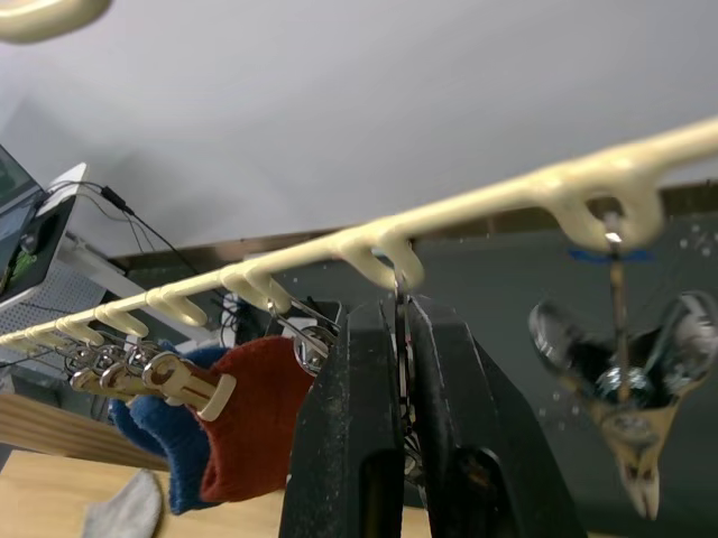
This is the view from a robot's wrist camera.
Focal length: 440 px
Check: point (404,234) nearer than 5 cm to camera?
No

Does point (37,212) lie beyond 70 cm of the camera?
Yes

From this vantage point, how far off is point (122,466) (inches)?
17.4 in

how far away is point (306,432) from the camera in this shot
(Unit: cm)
6.5 cm

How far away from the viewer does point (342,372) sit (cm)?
7.0 cm

